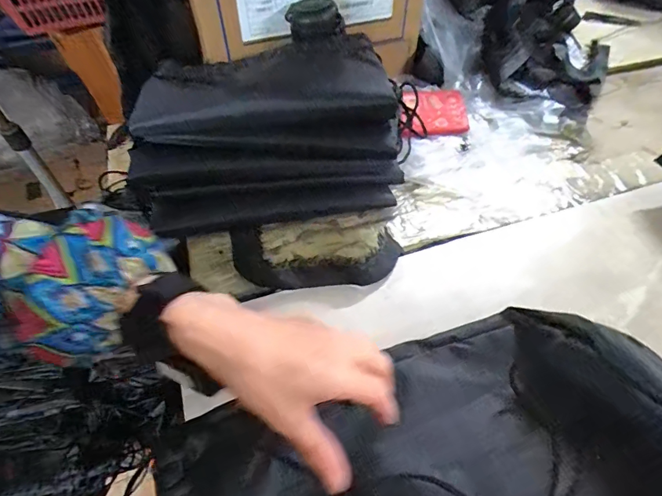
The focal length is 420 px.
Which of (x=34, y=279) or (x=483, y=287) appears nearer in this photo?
(x=34, y=279)

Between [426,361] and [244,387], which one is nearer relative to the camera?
[244,387]

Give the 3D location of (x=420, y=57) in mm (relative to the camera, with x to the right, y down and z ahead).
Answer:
(134, -285, 623)

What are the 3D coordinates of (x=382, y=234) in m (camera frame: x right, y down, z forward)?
(0.055, -0.014, 0.444)

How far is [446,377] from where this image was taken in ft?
1.16

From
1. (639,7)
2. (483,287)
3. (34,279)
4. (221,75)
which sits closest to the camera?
(34,279)

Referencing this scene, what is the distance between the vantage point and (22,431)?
0.61m

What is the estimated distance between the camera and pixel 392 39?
59.6 cm

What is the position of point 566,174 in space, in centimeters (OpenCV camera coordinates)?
(30.5, -9.6, 54.1)

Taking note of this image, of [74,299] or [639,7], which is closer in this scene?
[74,299]

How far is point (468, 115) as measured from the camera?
0.60 m

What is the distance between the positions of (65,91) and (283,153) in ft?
4.09

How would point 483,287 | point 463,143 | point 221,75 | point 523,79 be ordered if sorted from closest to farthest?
point 483,287, point 221,75, point 463,143, point 523,79

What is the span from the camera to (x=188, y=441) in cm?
31.4

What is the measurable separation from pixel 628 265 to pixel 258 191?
0.40 m

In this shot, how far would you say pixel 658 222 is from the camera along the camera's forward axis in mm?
469

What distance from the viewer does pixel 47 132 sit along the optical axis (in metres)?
1.47

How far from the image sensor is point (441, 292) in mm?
421

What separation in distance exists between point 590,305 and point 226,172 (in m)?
0.40

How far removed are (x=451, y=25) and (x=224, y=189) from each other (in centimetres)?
45.6

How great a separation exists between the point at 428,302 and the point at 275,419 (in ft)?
0.67

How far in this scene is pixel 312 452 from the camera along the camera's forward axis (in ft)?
0.90

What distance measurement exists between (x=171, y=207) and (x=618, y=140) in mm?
606
